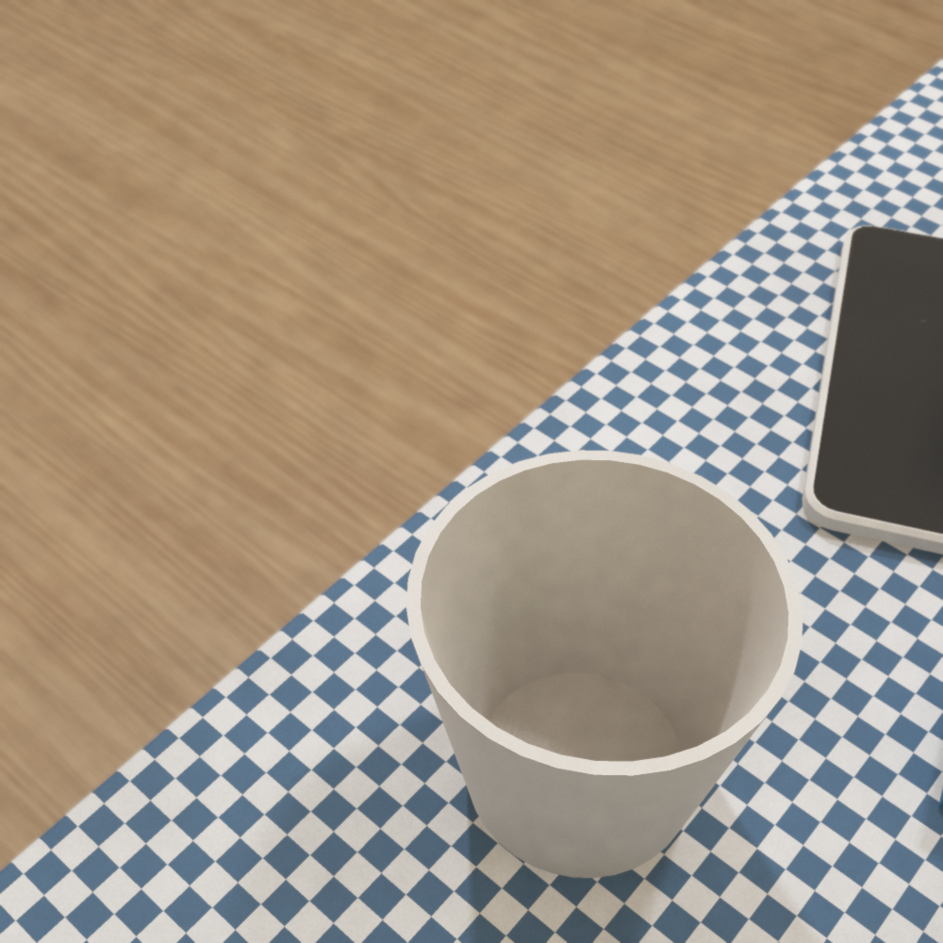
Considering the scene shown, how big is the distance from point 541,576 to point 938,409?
165mm

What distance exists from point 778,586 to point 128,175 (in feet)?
5.922

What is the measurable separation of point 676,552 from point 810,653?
73 millimetres

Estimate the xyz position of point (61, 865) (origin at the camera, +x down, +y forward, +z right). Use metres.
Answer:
(0.098, 0.319, -0.102)

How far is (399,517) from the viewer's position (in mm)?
1491

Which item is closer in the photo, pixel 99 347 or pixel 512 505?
pixel 512 505

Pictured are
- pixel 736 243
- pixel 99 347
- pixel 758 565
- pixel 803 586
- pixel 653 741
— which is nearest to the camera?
pixel 758 565

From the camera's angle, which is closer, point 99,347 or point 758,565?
point 758,565

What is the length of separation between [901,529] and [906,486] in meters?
0.017

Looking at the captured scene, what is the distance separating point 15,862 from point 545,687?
143 mm

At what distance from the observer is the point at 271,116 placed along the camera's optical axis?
79.83 inches

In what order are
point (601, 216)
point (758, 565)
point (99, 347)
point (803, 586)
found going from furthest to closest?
point (601, 216)
point (99, 347)
point (803, 586)
point (758, 565)

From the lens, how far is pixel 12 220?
6.082 feet

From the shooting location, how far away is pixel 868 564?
0.381 metres

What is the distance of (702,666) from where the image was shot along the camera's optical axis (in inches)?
12.64

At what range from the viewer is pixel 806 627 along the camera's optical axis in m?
0.366

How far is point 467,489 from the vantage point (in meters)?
0.298

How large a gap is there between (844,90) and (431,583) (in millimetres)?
1999

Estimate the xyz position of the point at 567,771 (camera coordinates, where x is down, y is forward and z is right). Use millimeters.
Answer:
(59, 252, 19)

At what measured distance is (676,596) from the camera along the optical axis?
0.321 m

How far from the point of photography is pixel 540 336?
1.694 m

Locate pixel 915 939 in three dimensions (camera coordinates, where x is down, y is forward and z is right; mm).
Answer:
(113, 307, 107)

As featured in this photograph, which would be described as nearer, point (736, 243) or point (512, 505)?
point (512, 505)
